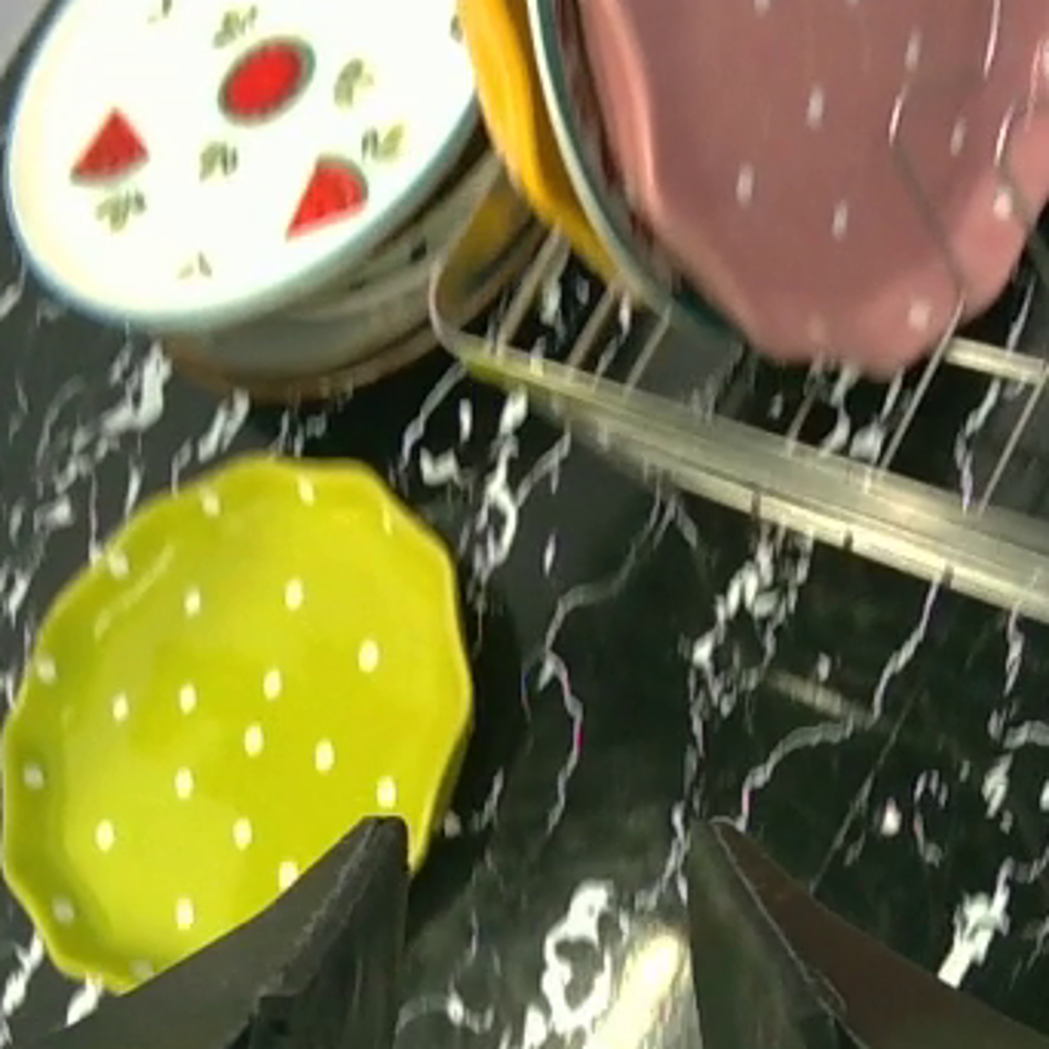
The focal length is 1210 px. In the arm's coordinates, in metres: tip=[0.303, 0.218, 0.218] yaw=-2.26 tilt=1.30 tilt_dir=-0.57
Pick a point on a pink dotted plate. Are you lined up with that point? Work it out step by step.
Pink dotted plate: at (838, 127)
Going straight down, the gripper lands at: (853, 1035)
Error right in the image ≈ 0.037 m
Error up in the image ≈ 0.205 m
Image right, in the arm's axes = (cos(yaw), sin(yaw)) = (cos(-2.26), sin(-2.26)) = (-0.636, -0.772)
Image up, in the arm's axes = (-sin(yaw), cos(yaw)) = (0.772, -0.636)
Move = error right × image right + error up × image up = 0.037 × (-0.636, -0.772) + 0.205 × (0.772, -0.636) = (0.135, -0.159) m
Goal = tip + move = (0.303, 0.218) + (0.135, -0.159) = (0.438, 0.059) m
Distance to move = √(0.135² + (-0.159)²) = 0.209 m
Lined up (within 0.02 m)? 0.209 ≥ 0.02, so no
